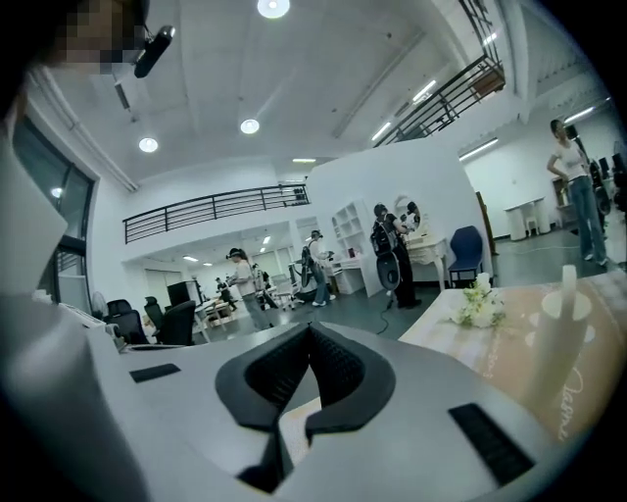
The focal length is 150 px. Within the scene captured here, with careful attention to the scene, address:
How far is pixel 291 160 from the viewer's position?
5.547 m

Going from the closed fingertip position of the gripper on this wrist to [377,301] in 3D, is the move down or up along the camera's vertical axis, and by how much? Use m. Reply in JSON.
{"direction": "down", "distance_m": 0.854}

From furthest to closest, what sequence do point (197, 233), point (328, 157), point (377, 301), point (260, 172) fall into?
point (328, 157), point (260, 172), point (197, 233), point (377, 301)

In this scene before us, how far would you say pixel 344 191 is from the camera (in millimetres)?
3363

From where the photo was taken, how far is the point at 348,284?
10.457ft

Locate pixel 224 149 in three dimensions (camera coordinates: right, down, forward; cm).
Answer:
(-296.5, -340.9, 413.0)

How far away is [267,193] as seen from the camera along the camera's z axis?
462.6cm

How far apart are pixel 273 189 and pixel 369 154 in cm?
340.6

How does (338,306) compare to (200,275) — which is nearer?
(338,306)

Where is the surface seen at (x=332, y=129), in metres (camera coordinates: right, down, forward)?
(0.893, -4.844, 5.083)

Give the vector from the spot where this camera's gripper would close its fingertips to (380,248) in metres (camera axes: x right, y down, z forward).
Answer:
(0.945, -0.049, 1.772)

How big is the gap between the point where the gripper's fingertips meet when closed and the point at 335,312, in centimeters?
264.9

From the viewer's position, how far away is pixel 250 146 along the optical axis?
4477mm

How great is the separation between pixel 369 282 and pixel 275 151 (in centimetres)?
564.9

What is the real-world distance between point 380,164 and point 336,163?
132.1 centimetres

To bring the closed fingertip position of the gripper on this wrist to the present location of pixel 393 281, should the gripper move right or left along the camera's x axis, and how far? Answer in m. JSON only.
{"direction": "right", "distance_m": 1.082}

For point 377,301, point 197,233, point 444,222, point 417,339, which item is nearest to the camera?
point 417,339

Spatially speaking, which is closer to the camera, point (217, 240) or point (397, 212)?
point (397, 212)

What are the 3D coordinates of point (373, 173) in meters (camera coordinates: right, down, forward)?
(1.231, -1.471, 2.588)

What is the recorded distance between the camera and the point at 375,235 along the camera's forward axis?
192.2cm

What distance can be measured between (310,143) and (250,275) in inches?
228.28

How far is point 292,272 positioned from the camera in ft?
12.677

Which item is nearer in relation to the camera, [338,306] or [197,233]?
[338,306]

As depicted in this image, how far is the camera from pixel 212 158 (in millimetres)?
4122

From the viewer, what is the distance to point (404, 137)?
307.2cm

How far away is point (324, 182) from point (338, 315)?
336.5 cm

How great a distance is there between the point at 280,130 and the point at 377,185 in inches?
167.64
